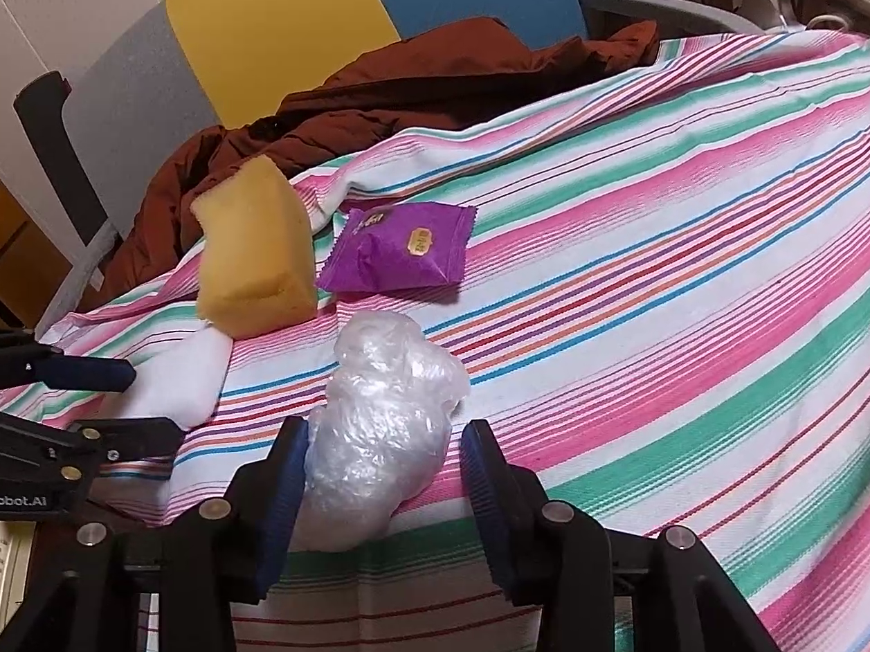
- The purple wrapper @ (401, 246), length end to end? A rough figure will do. Answer in a sentence.
- The object referred to as the purple wrapper @ (401, 246) is roughly 6 cm long.
- How far away from the viewer does the purple wrapper @ (401, 246) sit? A rough figure will do. Answer in a sentence.
- The purple wrapper @ (401, 246) sits 17 cm from the camera.
